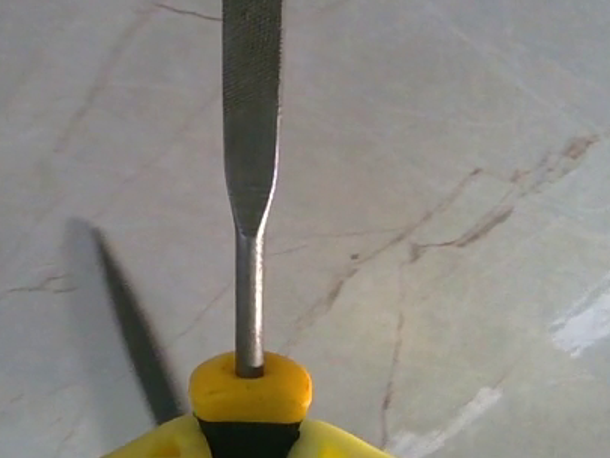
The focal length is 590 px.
Estimate the distance that separates the point at <493, 127> and the point at <387, 158>. Report lengths in cm. around 1.9cm
Guess how far the point at <585, 39> is from the lens. Report lengths in cm. around 10.6cm
how far away is the point at <14, 160> from the camera in this shot
Report lengths in cm. around 12.4cm
